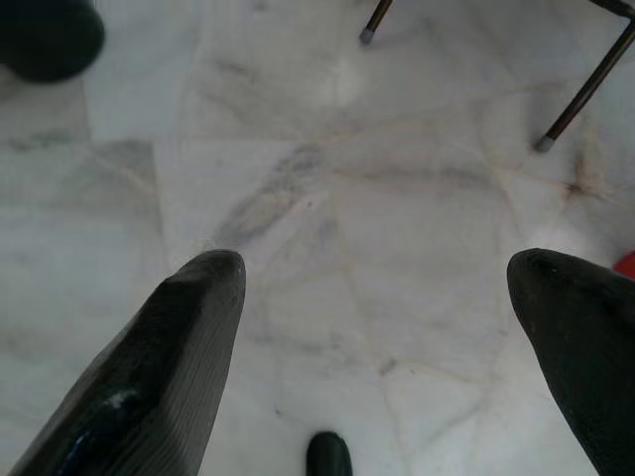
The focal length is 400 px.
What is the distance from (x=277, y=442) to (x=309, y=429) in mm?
53

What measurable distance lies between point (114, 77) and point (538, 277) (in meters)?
0.989

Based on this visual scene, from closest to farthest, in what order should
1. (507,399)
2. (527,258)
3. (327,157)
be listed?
(527,258), (507,399), (327,157)

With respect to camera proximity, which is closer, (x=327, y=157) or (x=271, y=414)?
(x=271, y=414)

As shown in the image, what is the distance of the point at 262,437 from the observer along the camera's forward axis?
63.4 cm

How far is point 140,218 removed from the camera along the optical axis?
2.526ft

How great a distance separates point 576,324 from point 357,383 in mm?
619

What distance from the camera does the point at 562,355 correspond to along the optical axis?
79mm

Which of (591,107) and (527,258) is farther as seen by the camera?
(591,107)

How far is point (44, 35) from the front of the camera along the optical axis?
78.6 cm

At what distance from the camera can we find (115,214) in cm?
78.5

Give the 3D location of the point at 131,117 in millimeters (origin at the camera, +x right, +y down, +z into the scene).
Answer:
(-390, -248, 843)

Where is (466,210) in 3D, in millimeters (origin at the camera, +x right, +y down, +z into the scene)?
(275, -46, 739)

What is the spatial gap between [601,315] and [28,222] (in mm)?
982

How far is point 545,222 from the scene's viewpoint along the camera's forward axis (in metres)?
0.731

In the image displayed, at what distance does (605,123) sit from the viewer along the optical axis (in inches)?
31.65

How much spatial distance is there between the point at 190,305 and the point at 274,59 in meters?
0.881

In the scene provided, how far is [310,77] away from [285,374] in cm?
58.7

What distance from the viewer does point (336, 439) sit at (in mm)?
622

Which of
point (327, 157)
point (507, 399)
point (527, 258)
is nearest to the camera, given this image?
point (527, 258)

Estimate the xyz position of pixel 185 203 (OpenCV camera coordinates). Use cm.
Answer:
(-25.0, -6.0, 76.1)

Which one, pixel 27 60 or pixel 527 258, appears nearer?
pixel 527 258

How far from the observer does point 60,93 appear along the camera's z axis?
87.4 centimetres
